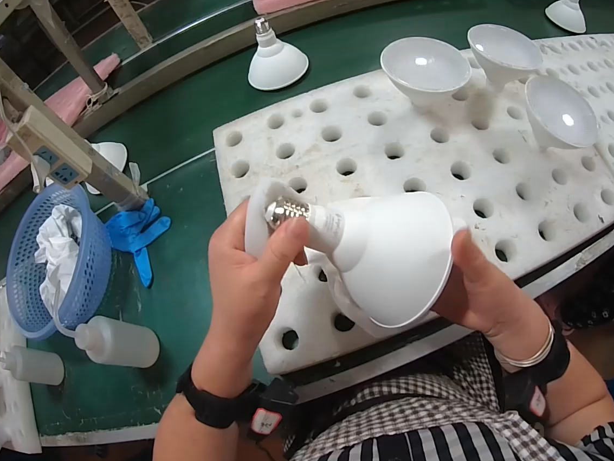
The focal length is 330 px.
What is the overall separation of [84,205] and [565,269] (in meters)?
0.706

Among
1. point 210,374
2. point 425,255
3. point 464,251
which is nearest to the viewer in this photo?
point 464,251

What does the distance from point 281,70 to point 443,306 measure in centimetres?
47.0

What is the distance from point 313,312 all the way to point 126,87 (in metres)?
0.620

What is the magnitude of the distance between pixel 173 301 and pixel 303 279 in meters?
0.209

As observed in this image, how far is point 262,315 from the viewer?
236mm

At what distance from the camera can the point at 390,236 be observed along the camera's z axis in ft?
0.745

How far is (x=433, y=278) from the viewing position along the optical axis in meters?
0.219

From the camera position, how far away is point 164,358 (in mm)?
424

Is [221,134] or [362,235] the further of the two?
[221,134]

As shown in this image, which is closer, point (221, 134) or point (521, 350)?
point (521, 350)

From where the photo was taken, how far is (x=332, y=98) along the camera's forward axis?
48.1 cm

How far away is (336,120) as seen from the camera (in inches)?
18.20

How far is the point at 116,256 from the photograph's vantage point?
50.8cm

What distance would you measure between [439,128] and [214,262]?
358 millimetres

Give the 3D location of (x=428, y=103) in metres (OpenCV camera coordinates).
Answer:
(0.170, -0.183, 0.429)

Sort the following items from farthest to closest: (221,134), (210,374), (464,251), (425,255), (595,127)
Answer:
(221,134)
(595,127)
(210,374)
(425,255)
(464,251)

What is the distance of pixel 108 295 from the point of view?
486mm

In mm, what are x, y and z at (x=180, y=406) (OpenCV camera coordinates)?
(-120, 158, 258)

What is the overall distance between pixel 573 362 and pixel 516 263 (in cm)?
14.3

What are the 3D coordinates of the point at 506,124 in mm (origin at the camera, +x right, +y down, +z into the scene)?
(287, -157, 405)

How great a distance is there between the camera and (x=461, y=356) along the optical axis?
496mm

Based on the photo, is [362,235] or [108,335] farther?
[108,335]
